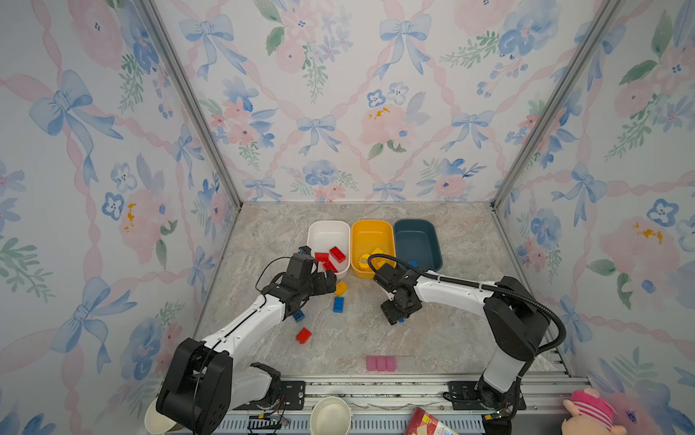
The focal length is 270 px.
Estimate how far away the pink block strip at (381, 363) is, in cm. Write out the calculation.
Real span: about 9.1 cm
Opposite edges: (366, 363), (396, 363)
Span in pixels = 396 - 366 = 30 px
Distance = focal length * real span / span in pixels = 270 * 9.1 / 30 = 81.9 cm
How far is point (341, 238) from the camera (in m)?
1.080
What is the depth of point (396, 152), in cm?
106.9
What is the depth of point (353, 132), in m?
1.010
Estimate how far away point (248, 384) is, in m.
0.559
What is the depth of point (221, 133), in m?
1.000
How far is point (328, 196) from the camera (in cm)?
124.5
